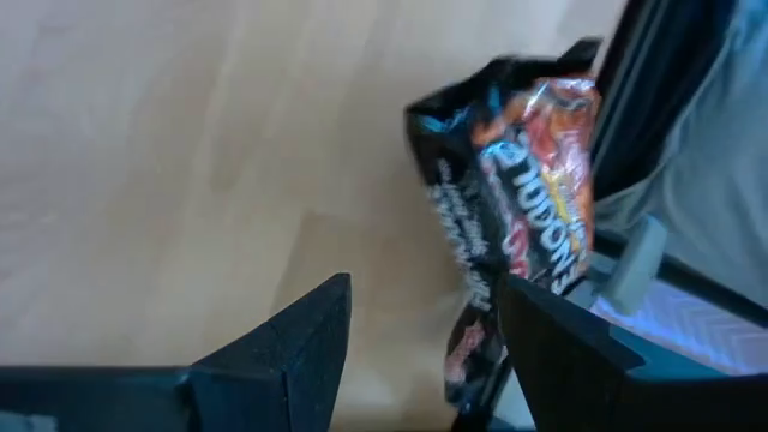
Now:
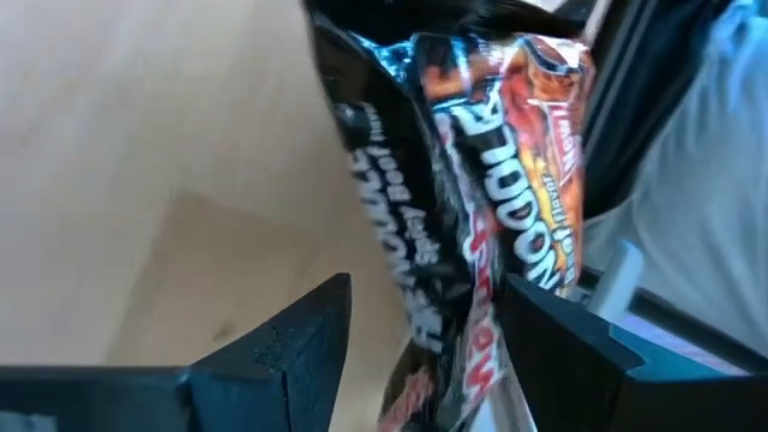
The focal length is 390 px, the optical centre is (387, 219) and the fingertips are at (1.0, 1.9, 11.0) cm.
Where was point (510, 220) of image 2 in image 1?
[536, 221]
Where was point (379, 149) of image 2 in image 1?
[448, 185]
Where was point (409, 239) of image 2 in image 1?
[468, 238]
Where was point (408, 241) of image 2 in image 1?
[467, 240]
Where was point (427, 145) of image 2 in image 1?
[478, 180]
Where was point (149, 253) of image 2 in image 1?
[288, 254]
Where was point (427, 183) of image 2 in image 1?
[479, 204]
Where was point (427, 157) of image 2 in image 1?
[478, 188]
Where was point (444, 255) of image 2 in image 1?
[491, 248]
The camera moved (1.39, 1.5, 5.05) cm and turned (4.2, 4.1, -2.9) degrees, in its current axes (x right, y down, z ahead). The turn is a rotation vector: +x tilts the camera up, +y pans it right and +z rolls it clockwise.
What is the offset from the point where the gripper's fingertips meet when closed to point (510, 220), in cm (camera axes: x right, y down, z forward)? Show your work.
Same point in image 1: (536, 221)
Lens distortion: small
Without the rotation = (536, 221) rotated by (-4.2, -4.1, 2.9) degrees = (504, 256)
Disparity in y = 256 - 220 = 36 px
Pixels from centre = 256 - 219 = 37 px
Depth = (focal length × move down - pixels from centre × move ahead) / disparity = (390 × 1.5 - 37 × 5.05) / 36 = (585 - 186.85) / 36 = 398.15 / 36 = 11.1 cm
Right of the camera = (x - centre x) × depth / focal length = (510 - 387) × 11.1 / 390 = 3.5 cm
Down from the camera = (y - centre y) × depth / focal length = (220 - 219) × 11.1 / 390 = 0.0 cm
Offset = (right, down, depth) - fingertips = (3.5, 0.0, 11.1) - (1.0, 1.9, 11.0) = (2.5, -1.9, 0.1) cm
Between the fingers? maybe
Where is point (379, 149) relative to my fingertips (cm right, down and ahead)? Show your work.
Same point in image 1: (448, 185)
Lens distortion: small
Without the rotation = (448, 185) rotated by (-4.2, -4.1, 2.9) degrees = (420, 216)
Disparity in y = 216 - 149 = 67 px
Pixels from centre = 216 - 219 = -3 px
Depth = (focal length × move down - pixels from centre × move ahead) / disparity = (390 × 1.5 - (-3) × 5.05) / 67 = (585 - (-15.15)) / 67 = 600.15 / 67 = 9.0 cm
Right of the camera = (x - centre x) × depth / focal length = (379 - 387) × 9.0 / 390 = -0.2 cm
Down from the camera = (y - centre y) × depth / focal length = (149 - 219) × 9.0 / 390 = -1.6 cm
Offset = (right, down, depth) - fingertips = (-0.2, -1.6, 9.0) - (1.0, 1.9, 11.0) = (-1.2, -3.5, -2.0) cm
Between the fingers? no
